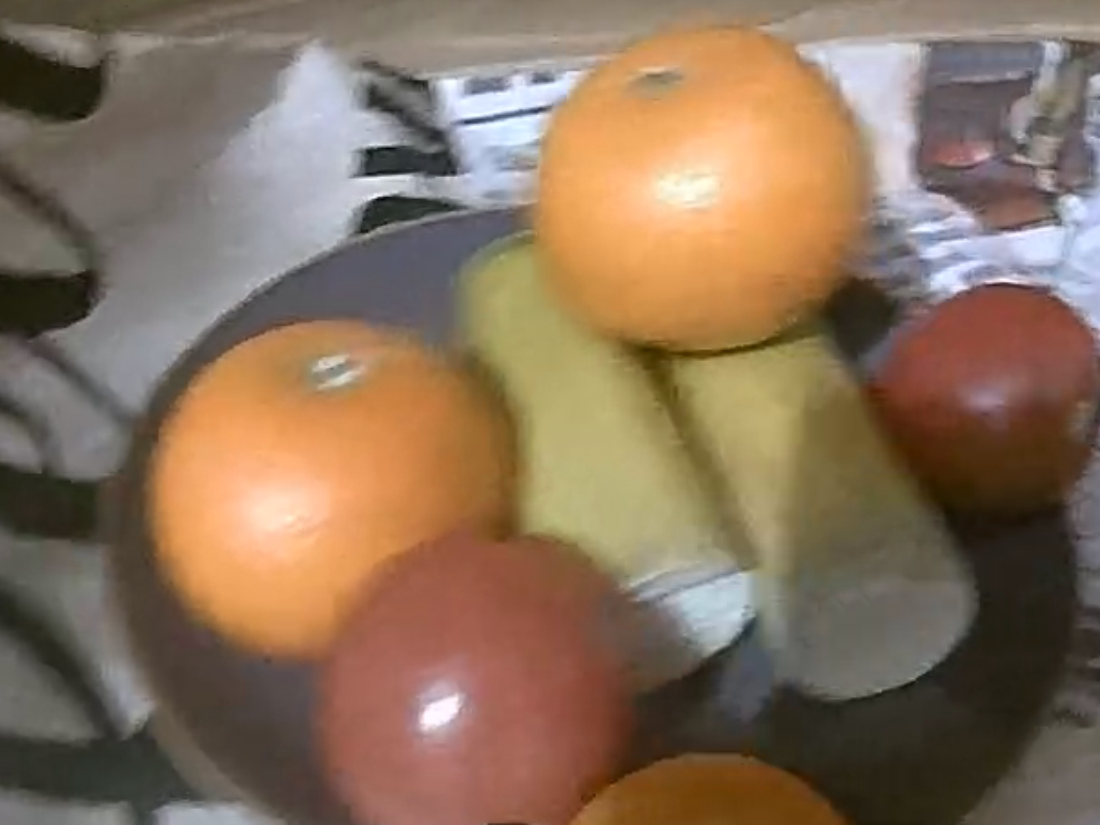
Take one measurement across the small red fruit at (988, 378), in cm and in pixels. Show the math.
Actual size ≈ 4.6 cm
Edge pixels: (949, 300), (1052, 506)
Size in pixels = √((1052 - 949)² + (506 - 300)²) = 230 px
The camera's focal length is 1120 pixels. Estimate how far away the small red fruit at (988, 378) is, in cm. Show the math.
Distance = focal length × actual size / size in pixels = 1120 × 4.6 / 230 = 22.4 cm
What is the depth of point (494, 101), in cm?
30.9
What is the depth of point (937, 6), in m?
0.357
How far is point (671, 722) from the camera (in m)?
0.197
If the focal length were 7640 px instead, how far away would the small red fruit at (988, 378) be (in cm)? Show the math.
Distance = focal length × actual size / size in pixels = 7640 × 4.6 / 230 = 152.8 cm
